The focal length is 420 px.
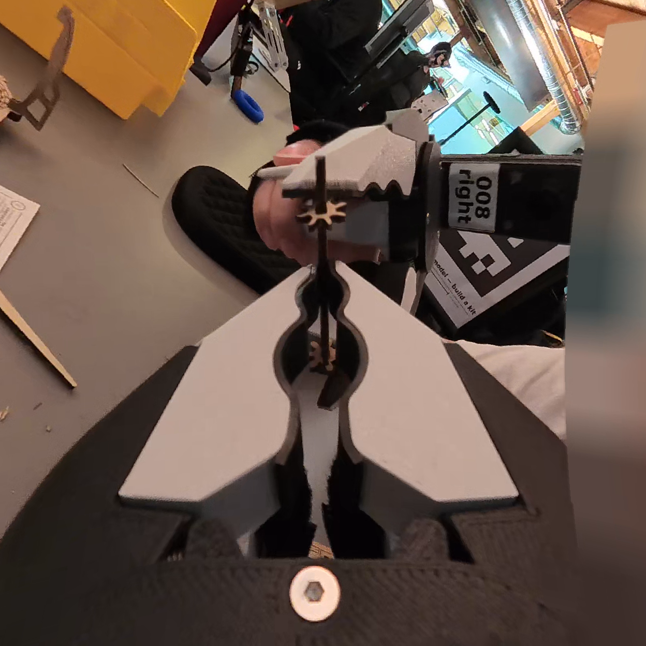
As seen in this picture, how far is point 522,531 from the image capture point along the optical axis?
0.061 meters

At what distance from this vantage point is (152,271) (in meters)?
0.283

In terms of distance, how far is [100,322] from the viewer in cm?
22.9

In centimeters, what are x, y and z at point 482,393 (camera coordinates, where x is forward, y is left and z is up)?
(8.3, -3.2, -1.3)

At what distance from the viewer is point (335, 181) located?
4.97 inches

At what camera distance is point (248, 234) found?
0.378 m

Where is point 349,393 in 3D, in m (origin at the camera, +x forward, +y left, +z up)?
(0.089, -0.006, -0.015)

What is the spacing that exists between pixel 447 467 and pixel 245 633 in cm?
3.8

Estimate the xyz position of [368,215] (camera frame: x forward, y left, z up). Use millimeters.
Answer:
(220, -25, 59)

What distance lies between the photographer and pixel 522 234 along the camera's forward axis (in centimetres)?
23.0

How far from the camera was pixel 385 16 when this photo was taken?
4411 mm

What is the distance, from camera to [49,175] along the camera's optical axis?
259 millimetres

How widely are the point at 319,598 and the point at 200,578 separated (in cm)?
1.5

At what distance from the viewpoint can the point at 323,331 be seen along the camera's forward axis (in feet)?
0.454

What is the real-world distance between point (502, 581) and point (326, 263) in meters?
0.091
